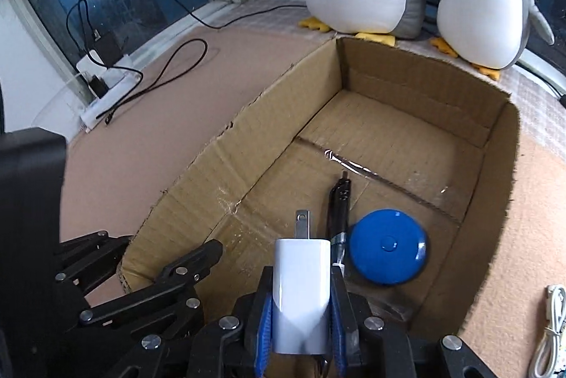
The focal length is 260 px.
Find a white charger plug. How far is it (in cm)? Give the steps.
Position in the image: (300, 284)
Edge pixels: (273, 282), (329, 282)
Apparent size = 329 - 273 = 56 px
Physical size: about 2.3 cm
Distance = focal length * physical size / apparent size = 260 * 2.3 / 56 = 10.7 cm
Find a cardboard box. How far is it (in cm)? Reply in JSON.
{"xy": [433, 133], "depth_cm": 19.8}
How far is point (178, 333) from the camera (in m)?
0.09
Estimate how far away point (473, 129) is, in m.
0.18
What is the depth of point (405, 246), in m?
0.15
